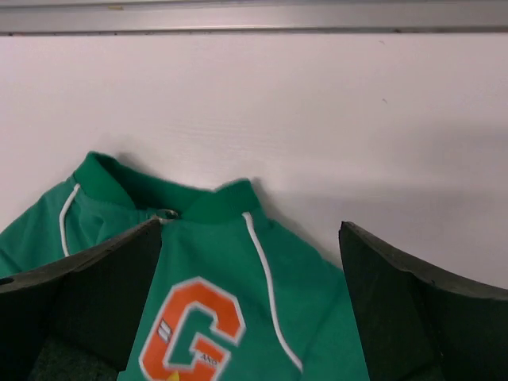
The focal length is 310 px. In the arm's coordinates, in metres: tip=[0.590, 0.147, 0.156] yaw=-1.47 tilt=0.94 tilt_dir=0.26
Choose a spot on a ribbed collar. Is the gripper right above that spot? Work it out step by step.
Ribbed collar: at (108, 182)
Where the gripper would land: (285, 218)
Offset right in the image ≈ -0.143 m
Offset up in the image ≈ 0.031 m
Image right, in the arm's axes = (cos(yaw), sin(yaw)) = (cos(-1.47), sin(-1.47)) = (0.101, -0.995)
Image up, in the arm's axes = (-sin(yaw), cos(yaw)) = (0.995, 0.101)
Move = offset right × image right + offset up × image up = -0.143 × (0.101, -0.995) + 0.031 × (0.995, 0.101) = (0.016, 0.145) m
Goal = tip + move = (0.590, 0.147) + (0.016, 0.145) = (0.606, 0.292) m
Distance to move = √(0.016² + 0.145²) = 0.146 m
Lined up (within 0.02 m)? 0.146 ≥ 0.02, so no
